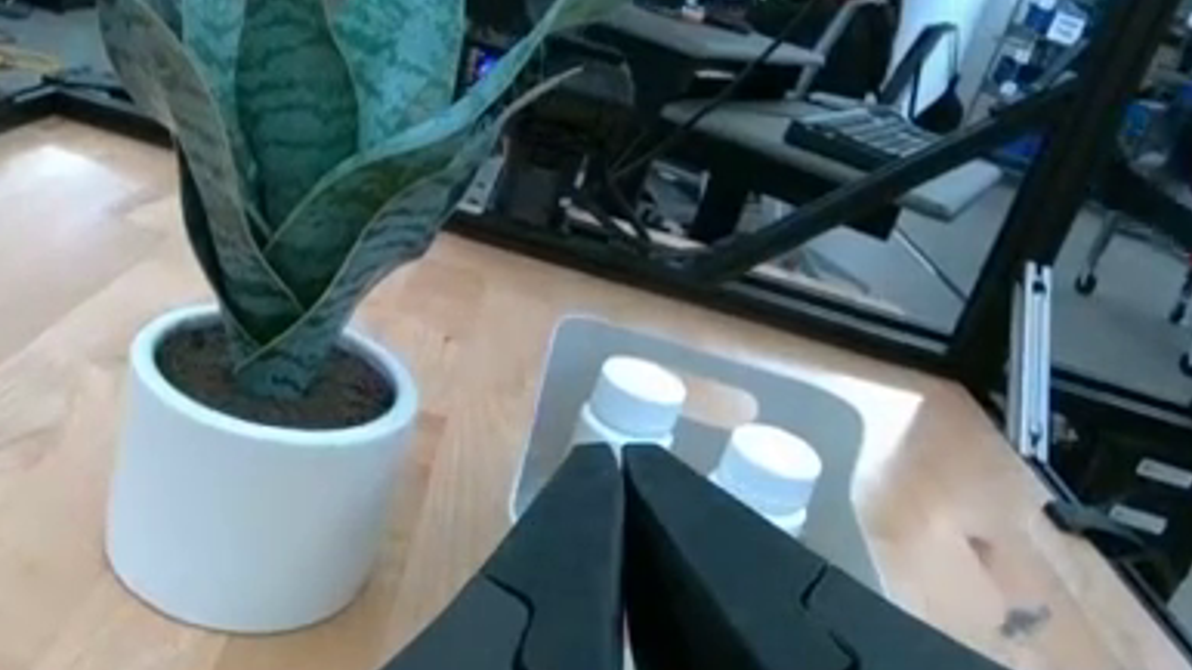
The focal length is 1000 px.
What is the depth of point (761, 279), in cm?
80.5
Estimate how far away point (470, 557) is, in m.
0.392
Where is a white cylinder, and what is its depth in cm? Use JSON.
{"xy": [245, 520], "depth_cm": 30.4}
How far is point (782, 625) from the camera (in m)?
0.066
